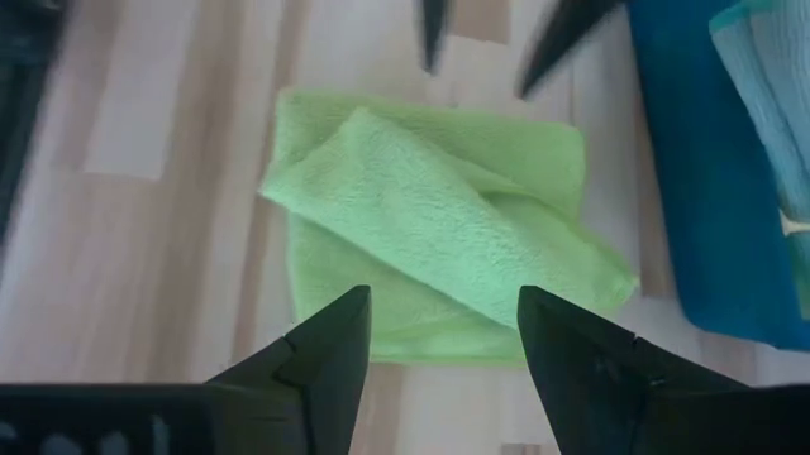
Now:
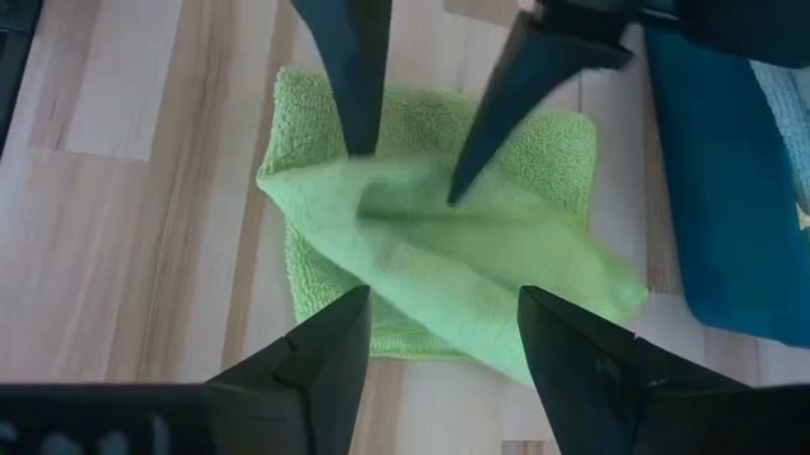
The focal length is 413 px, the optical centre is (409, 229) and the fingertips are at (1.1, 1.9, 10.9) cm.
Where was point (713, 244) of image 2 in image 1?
[703, 248]
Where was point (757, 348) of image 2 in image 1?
[753, 350]
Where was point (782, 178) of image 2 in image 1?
[765, 183]
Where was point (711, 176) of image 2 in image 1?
[700, 182]
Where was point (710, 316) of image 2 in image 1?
[703, 318]
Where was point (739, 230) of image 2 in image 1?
[727, 234]
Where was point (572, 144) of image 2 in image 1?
[562, 154]
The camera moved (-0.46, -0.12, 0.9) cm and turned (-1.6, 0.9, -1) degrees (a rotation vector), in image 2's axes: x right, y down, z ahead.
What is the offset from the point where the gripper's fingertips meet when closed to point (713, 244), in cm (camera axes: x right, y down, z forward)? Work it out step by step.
Match in image 1: (703, 248)
Lens distortion: small
With the camera's turn undone = (703, 248) rotated by (1.6, -0.9, 1) degrees = (693, 241)
Shift in x = 693 - 713 = -20 px
Pixels from centre = 693 - 409 = 284 px
Depth = (focal length · move right - pixels from centre · move ahead) / shift = (413 · (-0.46) - 284 · 0.9) / (-20) = (-189.98 - 255.6) / (-20) = -445.58 / (-20) = 22.3 cm
Right of the camera ≈ 16.6 cm
Down from the camera ≈ 0.8 cm
Offset = (right, down, depth) - fingertips = (16.6, 0.8, 22.3) - (1.1, 1.9, 10.9) = (15.5, -1.1, 11.4) cm
Would closing now pinch that exact spot? no
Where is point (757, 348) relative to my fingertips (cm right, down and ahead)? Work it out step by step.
Match in image 1: (753, 350)
Lens distortion: small
With the camera's turn undone = (753, 350) rotated by (1.6, -0.9, 1) degrees = (738, 342)
Shift in x = 738 - 757 = -19 px
Pixels from centre = 738 - 409 = 329 px
Depth = (focal length · move right - pixels from centre · move ahead) / shift = (413 · (-0.46) - 329 · 0.9) / (-19) = (-189.98 - 296.1) / (-19) = -486.08 / (-19) = 25.6 cm
Right of the camera ≈ 21.9 cm
Down from the camera ≈ 7.5 cm
Offset = (right, down, depth) - fingertips = (21.9, 7.5, 25.6) - (1.1, 1.9, 10.9) = (20.8, 5.6, 14.7) cm
Would closing now pinch that exact spot? no
